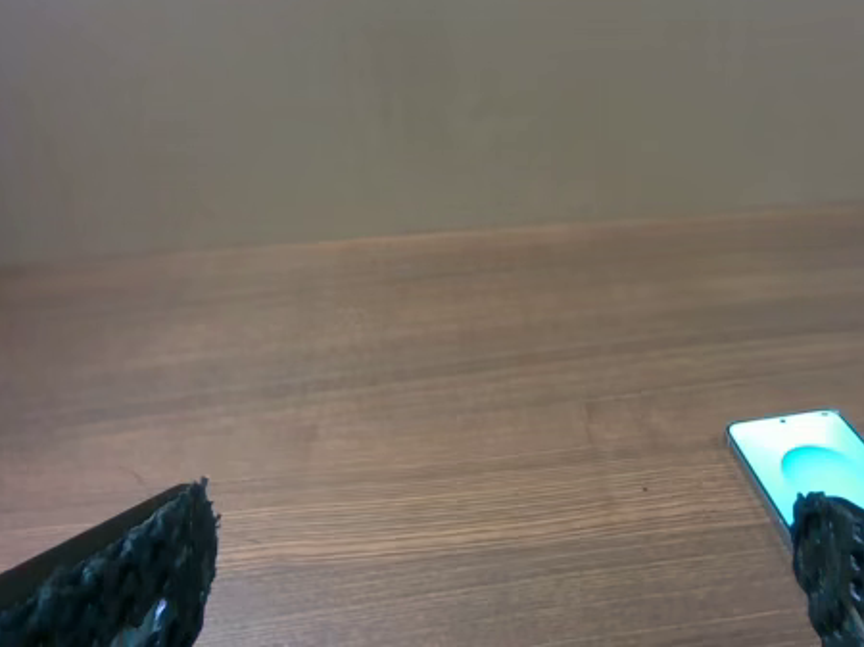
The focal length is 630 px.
To line the gripper up with the phone, it needs to move 15.0 cm to the right.
Looking down the gripper's axis, the fingertips are behind the phone by 19.0 cm.
